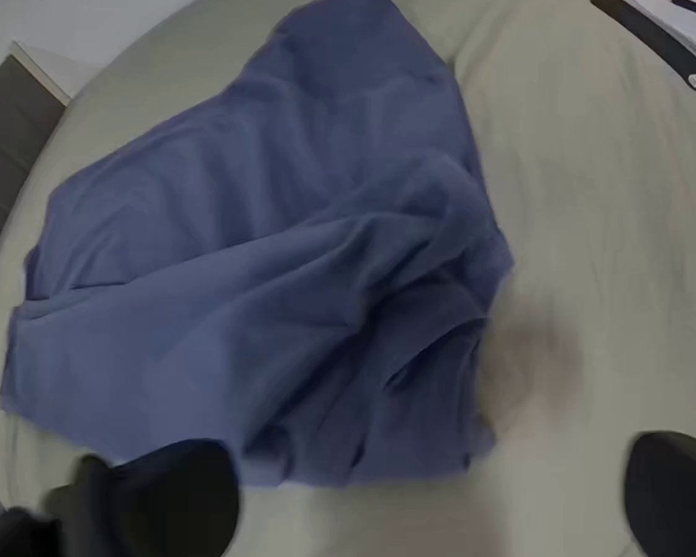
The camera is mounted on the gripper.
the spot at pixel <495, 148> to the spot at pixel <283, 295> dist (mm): 148
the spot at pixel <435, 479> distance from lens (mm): 137
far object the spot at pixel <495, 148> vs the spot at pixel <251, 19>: spot at pixel <251, 19>
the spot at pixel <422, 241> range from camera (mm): 189
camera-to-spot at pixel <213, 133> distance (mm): 299
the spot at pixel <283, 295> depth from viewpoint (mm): 190
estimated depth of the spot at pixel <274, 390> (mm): 181
